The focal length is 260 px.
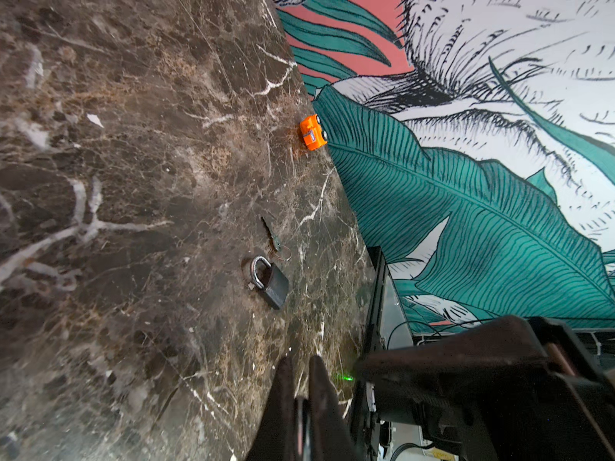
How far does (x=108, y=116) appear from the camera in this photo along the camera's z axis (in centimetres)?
15.5

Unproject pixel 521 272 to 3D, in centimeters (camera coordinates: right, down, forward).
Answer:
(44.6, 8.1, 55.9)

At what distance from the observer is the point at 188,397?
0.166m

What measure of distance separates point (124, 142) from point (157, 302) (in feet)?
0.320

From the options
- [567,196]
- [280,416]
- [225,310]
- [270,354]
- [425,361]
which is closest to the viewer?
[280,416]

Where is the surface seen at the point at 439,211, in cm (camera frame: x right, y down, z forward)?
(27.8, -3.8, 55.3)

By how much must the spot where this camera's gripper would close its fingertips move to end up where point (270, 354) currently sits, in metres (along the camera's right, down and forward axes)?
(-0.031, 0.058, 0.143)

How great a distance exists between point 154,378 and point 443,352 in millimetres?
155

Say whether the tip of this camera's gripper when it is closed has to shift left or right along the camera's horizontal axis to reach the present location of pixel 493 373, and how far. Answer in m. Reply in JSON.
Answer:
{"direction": "right", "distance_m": 0.086}

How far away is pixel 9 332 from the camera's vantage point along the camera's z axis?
105 millimetres

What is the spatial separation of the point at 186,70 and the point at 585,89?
552 mm

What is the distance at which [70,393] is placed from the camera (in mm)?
119

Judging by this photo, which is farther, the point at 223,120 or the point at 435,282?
the point at 435,282

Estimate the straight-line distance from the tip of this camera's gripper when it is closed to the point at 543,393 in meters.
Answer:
0.106

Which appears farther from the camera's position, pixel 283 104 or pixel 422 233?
pixel 422 233

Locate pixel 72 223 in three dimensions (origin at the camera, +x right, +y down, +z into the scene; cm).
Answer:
(-12.2, -0.4, 13.0)

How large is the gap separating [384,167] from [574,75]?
29.5 cm

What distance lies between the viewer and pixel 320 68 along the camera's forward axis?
0.495m

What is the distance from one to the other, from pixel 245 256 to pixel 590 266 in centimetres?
65.5

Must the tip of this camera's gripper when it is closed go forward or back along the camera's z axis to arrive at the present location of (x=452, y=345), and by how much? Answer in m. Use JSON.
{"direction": "forward", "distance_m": 0.022}

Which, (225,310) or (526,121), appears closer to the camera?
(225,310)

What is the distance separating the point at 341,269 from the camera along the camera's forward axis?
1.362 feet

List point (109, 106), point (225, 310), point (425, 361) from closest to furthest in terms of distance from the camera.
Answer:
point (425, 361) < point (109, 106) < point (225, 310)

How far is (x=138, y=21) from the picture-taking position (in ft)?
0.606

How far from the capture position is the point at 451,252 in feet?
1.929

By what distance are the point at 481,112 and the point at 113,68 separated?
0.519 metres

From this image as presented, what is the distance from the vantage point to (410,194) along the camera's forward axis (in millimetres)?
555
